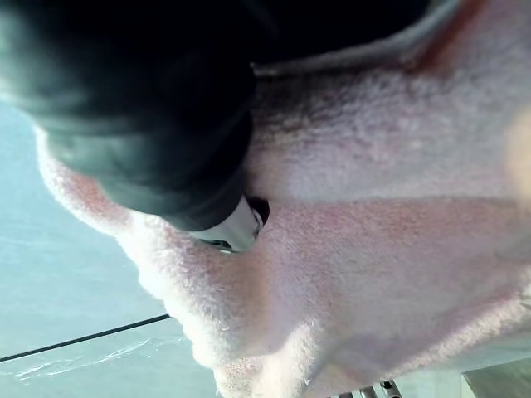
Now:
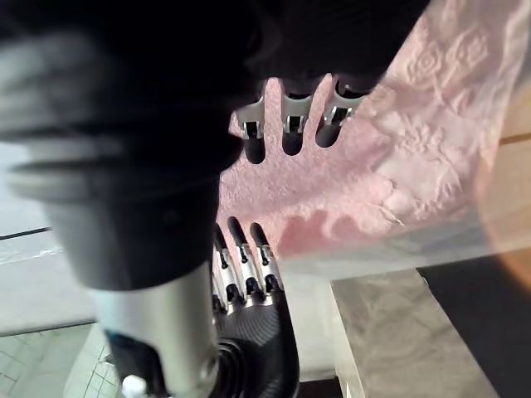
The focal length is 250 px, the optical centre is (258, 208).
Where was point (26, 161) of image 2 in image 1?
moved
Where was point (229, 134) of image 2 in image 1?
on the gripper
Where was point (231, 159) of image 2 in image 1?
on the gripper
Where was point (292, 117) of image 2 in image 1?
moved
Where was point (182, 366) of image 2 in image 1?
moved
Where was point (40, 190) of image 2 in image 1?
moved
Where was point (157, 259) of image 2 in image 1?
on the gripper
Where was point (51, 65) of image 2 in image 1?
moved
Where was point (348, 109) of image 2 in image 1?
moved
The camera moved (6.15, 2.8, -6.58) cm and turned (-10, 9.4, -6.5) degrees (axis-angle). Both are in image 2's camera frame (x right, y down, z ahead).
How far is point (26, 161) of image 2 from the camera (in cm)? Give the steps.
Match in image 1: it moved, so can't triangulate
Estimated depth: about 5.0 cm
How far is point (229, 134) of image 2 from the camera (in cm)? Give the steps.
Match in image 1: it moves with the camera, so can't triangulate
Estimated depth: about 6.4 cm
